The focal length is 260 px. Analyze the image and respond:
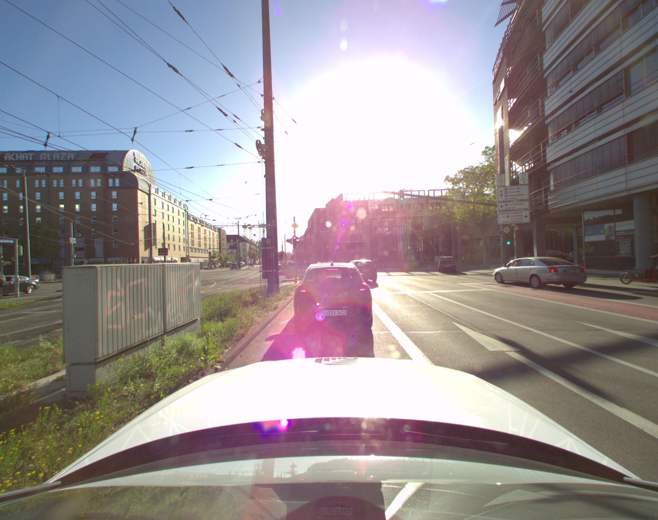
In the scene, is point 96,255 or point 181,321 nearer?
point 181,321

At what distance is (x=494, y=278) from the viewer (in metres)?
18.0

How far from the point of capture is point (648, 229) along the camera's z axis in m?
12.7

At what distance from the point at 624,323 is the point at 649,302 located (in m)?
4.13

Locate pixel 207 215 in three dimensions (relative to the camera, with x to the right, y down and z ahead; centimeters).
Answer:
(-976, -351, 2135)

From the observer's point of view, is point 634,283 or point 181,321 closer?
point 181,321

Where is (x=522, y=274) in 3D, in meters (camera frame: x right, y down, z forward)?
(9.78, 0.72, 13.22)

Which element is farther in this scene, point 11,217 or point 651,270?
point 11,217

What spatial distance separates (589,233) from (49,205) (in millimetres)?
90528

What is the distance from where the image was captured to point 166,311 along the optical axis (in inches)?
168

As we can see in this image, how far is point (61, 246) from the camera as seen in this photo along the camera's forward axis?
4813cm

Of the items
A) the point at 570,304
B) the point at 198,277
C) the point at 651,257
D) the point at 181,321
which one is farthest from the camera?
the point at 651,257

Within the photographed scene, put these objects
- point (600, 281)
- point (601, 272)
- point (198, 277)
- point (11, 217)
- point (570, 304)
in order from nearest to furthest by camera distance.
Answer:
point (198, 277)
point (570, 304)
point (600, 281)
point (601, 272)
point (11, 217)

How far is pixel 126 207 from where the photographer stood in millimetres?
60024

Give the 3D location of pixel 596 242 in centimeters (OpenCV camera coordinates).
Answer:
(1788, -111, 1736)

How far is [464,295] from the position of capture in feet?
34.4

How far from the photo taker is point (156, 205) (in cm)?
6944

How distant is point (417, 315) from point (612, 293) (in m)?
8.93

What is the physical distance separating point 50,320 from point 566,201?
26272 millimetres

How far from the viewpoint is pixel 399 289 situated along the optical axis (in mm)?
12425

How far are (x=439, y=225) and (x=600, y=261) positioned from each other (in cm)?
3783

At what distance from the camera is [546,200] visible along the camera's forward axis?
21.3 metres

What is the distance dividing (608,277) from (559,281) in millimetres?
6131
